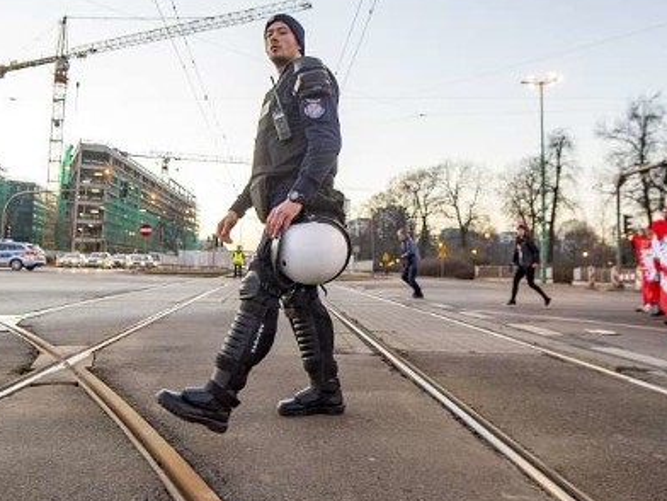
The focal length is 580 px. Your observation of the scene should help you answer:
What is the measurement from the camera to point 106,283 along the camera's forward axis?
16897mm

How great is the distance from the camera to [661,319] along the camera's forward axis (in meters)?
10.7

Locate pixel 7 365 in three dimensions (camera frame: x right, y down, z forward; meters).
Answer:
(-2.20, 0.76, 3.95)

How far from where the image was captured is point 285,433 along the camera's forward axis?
107 inches

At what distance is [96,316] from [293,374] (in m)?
4.12

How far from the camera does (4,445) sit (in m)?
2.36

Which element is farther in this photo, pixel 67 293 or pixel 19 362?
pixel 67 293

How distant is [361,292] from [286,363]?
48.5 feet

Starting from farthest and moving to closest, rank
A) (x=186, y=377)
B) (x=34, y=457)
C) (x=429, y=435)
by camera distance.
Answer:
(x=186, y=377), (x=429, y=435), (x=34, y=457)

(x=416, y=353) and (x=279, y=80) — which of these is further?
(x=416, y=353)

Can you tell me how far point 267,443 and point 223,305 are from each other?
7610 mm

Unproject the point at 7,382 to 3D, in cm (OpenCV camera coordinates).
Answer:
(-192, 76, 345)

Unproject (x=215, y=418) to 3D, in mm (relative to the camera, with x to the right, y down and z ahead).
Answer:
(-522, 724, 2597)

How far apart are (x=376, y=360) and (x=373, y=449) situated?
2.32m

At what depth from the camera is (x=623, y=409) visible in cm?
342

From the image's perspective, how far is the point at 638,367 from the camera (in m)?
5.07

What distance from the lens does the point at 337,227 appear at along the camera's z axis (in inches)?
116

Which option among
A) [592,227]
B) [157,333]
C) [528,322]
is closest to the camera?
[157,333]

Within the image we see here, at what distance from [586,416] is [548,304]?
11194mm

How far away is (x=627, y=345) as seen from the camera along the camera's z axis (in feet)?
22.2

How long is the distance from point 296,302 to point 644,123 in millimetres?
41675

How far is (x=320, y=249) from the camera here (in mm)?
2739

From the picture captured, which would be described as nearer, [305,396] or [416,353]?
[305,396]
